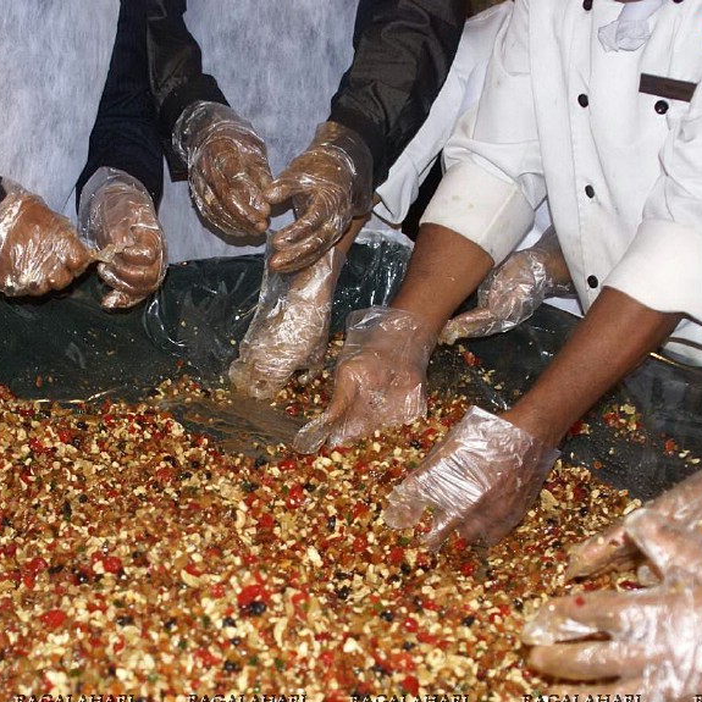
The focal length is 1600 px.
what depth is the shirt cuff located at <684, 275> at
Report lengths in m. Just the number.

1.43

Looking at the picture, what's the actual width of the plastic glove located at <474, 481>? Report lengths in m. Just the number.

0.10

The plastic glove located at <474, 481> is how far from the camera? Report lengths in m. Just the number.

1.44

